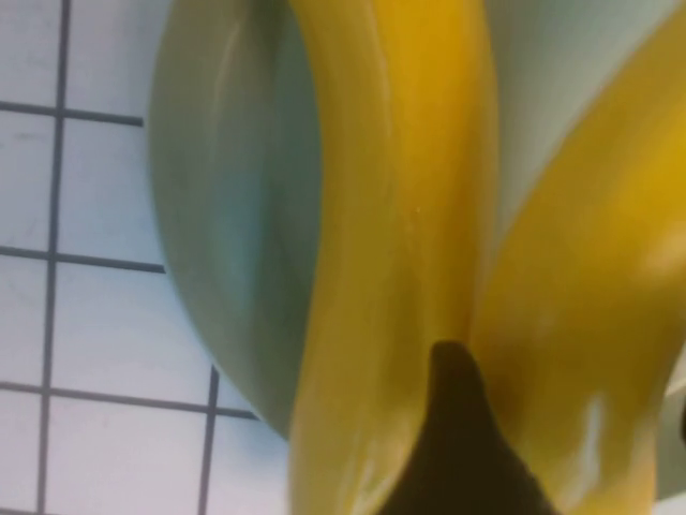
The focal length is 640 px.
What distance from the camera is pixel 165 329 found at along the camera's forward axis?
182 millimetres

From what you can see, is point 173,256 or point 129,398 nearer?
point 173,256

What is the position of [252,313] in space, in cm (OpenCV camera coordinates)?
(-2.2, 1.3, 17.5)

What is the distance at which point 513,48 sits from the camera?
0.169m

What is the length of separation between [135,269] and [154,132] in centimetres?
4.0

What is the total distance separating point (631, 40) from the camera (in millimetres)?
169

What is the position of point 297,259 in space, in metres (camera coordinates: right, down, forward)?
(-0.010, -0.002, 0.174)

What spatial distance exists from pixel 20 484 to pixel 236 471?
6.3 cm

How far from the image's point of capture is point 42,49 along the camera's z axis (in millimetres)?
171

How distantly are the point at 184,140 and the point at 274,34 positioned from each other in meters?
0.035

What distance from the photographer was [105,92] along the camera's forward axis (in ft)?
0.565

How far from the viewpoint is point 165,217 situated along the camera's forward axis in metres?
0.164

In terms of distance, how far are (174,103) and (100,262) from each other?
2.01 inches

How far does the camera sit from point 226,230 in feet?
0.568

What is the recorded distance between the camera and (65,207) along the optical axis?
177mm

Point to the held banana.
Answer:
[590, 322]
